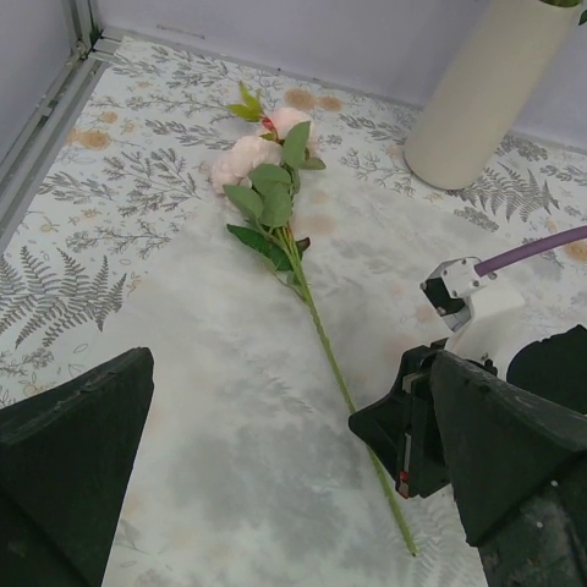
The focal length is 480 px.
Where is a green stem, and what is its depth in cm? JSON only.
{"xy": [284, 232], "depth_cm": 46.4}
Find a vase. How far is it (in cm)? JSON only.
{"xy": [491, 80], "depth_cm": 45.4}
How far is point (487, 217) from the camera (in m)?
0.57
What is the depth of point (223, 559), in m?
0.34
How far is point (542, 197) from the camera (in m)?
0.61
